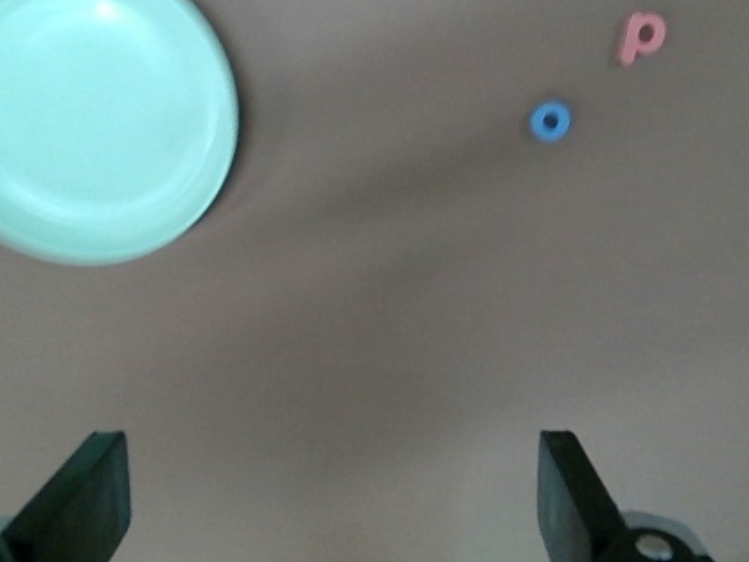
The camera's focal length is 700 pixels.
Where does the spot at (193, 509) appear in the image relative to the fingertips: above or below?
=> below
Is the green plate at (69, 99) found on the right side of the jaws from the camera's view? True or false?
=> false
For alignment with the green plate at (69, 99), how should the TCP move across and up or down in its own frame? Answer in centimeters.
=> left 18.6, up 9.1
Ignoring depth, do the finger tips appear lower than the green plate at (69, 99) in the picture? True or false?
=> true
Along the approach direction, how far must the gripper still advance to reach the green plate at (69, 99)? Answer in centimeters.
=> 28.3
